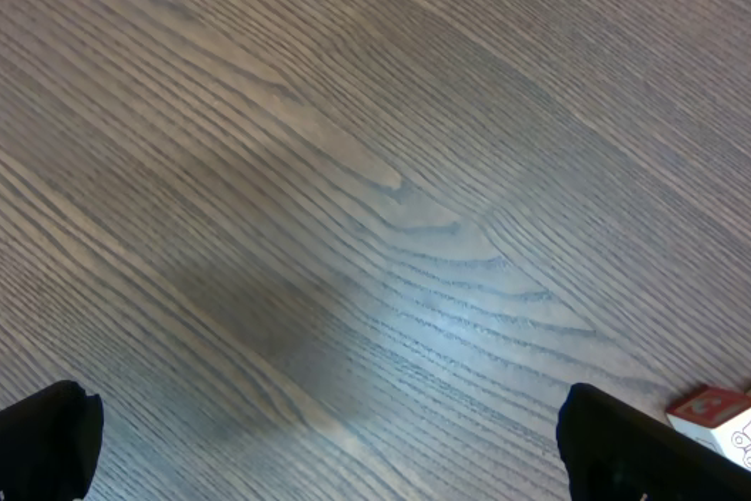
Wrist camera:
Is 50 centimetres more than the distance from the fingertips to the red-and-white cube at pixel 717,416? yes
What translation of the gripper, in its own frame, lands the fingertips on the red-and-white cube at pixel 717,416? 19.8 centimetres to the right, then 10.1 centimetres down, then 9.4 centimetres forward
